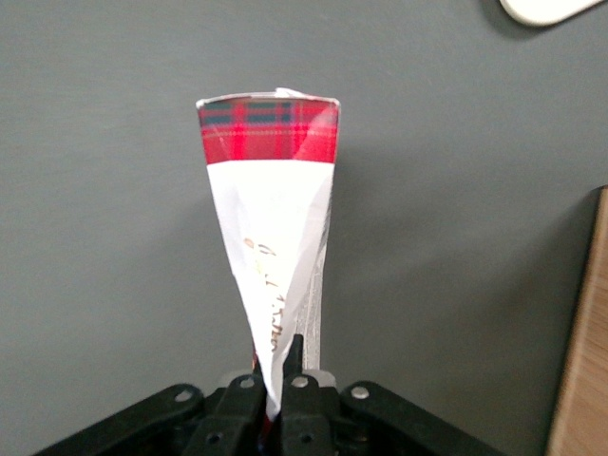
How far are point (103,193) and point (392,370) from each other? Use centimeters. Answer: My estimate is 27.2 cm.
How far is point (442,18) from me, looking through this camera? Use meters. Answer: Around 0.264 m.
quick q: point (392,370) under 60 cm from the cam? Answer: yes
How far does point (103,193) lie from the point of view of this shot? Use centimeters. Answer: 27.1 cm or so.
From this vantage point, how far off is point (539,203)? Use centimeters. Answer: 29.5 cm, roughly.
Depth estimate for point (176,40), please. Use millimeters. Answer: It's about 255 mm away.
